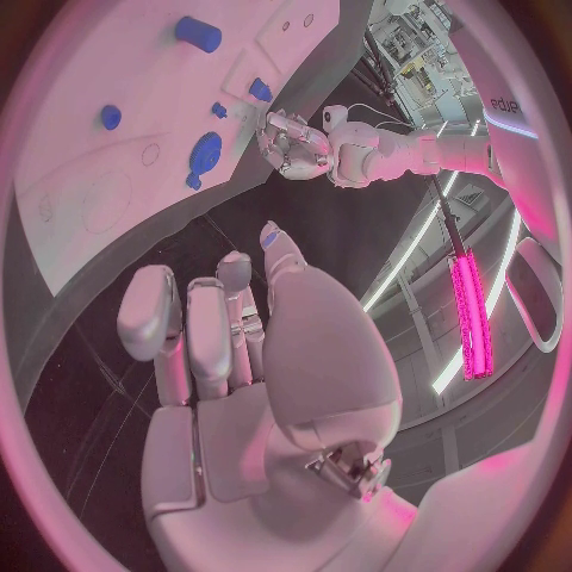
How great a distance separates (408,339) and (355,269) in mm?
1783

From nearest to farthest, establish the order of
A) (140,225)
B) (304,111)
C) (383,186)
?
(140,225) → (304,111) → (383,186)

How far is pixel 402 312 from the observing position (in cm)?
217.5

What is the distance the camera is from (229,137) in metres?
0.24

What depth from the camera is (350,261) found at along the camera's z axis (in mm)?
1097

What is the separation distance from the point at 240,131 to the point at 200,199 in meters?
0.15

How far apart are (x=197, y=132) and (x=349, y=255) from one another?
110.1 centimetres

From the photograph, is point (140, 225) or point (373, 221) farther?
point (373, 221)

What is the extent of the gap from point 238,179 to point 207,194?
0.484ft

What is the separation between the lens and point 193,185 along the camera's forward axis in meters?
0.22

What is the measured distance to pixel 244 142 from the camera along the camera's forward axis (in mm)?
303

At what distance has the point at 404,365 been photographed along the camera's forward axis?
184.4 cm

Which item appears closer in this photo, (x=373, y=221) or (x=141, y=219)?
(x=141, y=219)

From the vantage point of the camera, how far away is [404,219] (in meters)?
0.94

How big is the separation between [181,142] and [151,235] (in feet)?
0.47

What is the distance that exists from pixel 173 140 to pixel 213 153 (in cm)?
7.5

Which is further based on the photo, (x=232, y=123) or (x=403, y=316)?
(x=403, y=316)

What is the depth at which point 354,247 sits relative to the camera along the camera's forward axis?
41.43 inches

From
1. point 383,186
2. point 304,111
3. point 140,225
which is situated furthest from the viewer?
point 383,186

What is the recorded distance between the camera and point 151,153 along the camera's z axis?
0.12m

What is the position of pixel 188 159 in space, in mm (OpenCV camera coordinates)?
(-135, -150, 187)

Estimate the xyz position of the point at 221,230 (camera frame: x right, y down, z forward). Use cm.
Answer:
(-36.5, -26.9, 92.9)

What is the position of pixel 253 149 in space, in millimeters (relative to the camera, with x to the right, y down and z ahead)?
(-73, -293, 371)
